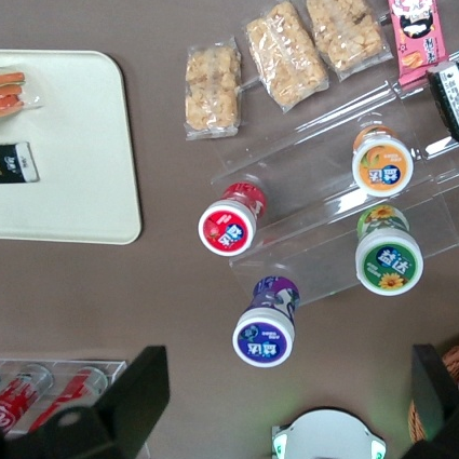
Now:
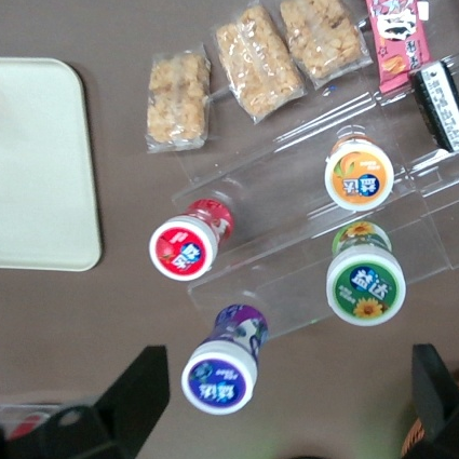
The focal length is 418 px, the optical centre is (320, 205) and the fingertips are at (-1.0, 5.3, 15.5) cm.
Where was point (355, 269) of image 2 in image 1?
[381, 249]
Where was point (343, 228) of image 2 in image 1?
[368, 210]
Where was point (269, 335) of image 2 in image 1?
[301, 302]
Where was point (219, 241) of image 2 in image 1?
[257, 221]
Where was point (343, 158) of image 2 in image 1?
[369, 151]
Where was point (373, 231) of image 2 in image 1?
[393, 214]
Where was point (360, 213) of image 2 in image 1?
[382, 198]
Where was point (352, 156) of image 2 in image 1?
[377, 149]
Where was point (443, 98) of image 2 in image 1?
[458, 97]
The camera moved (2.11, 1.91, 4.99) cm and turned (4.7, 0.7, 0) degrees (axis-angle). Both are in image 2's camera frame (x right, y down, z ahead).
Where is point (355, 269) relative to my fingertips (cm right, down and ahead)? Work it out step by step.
Match in image 1: (381, 249)
Lens distortion: small
Corrected for the turn = (381, 249) rotated by (-4.7, -0.7, 0) degrees = (376, 284)
Disparity in x = 376 - 355 = 21 px
Pixels from centre = 376 - 320 = 56 px
Depth = (focal length × move right - pixels from centre × move ahead) / disparity = (418 × 2.11 - 56 × 4.99) / 21 = (881.98 - 279.44) / 21 = 602.54 / 21 = 28.7 cm
Right of the camera = (x - centre x) × depth / focal length = (355 - 320) × 28.7 / 418 = 2.4 cm
Down from the camera = (y - centre y) × depth / focal length = (269 - 205) × 28.7 / 418 = 4.4 cm
Offset = (right, down, depth) - fingertips = (2.4, 4.4, 28.7) - (-1.0, 5.3, 15.5) = (3.4, -0.9, 13.2) cm
Would closing now pinch that exact spot? no
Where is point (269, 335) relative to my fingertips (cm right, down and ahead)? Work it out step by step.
Match in image 1: (301, 302)
Lens distortion: small
Corrected for the turn = (301, 302) rotated by (-4.7, -0.7, 0) degrees = (295, 339)
Disparity in x = 295 - 269 = 26 px
Pixels from centre = 295 - 320 = -25 px
Depth = (focal length × move right - pixels from centre × move ahead) / disparity = (418 × 2.11 - (-25) × 4.99) / 26 = (881.98 - (-124.75)) / 26 = 1006.73 / 26 = 38.7 cm
Right of the camera = (x - centre x) × depth / focal length = (269 - 320) × 38.7 / 418 = -4.7 cm
Down from the camera = (y - centre y) × depth / focal length = (335 - 205) × 38.7 / 418 = 12.0 cm
Offset = (right, down, depth) - fingertips = (-4.7, 12.0, 38.7) - (-1.0, 5.3, 15.5) = (-3.7, 6.7, 23.2) cm
Would closing now pinch that exact spot? no
